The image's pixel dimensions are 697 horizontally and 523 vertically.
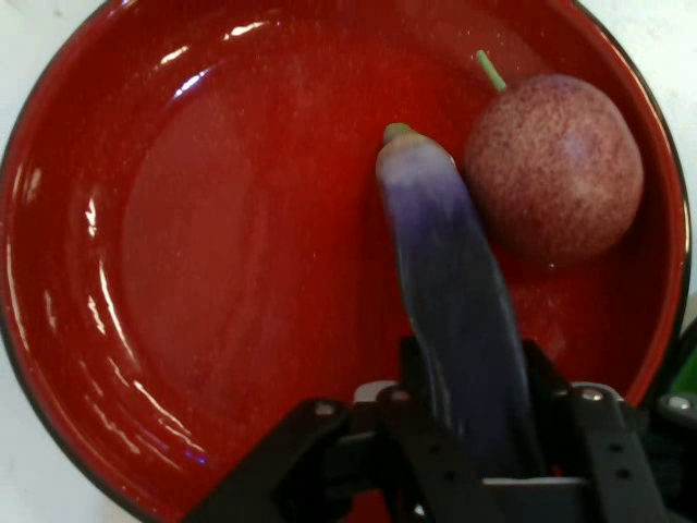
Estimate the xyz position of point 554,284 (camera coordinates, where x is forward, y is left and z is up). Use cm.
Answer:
(25.1, -7.8, -0.9)

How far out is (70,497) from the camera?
23.9 cm

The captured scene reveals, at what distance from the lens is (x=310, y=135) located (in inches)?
10.66

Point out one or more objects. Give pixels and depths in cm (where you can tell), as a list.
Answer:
- eggplant [457,327]
- red plate [163,271]: 25.6 cm

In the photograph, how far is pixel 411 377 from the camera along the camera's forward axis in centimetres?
15.4

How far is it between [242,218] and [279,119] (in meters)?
0.04

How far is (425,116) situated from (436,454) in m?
0.19

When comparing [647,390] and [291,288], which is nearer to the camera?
[647,390]

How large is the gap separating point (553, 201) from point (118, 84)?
0.17 m

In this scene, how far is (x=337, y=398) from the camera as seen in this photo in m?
0.24

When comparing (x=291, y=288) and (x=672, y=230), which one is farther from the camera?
(x=291, y=288)

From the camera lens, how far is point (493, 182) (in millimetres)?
220

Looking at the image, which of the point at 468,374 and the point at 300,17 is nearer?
the point at 468,374

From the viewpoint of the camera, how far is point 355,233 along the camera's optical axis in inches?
10.24

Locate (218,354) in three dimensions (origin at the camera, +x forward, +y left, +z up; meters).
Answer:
(0.248, 0.049, -0.035)

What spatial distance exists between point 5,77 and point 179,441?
0.579 feet

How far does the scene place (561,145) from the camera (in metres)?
0.21

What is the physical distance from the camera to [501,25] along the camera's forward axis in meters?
0.27
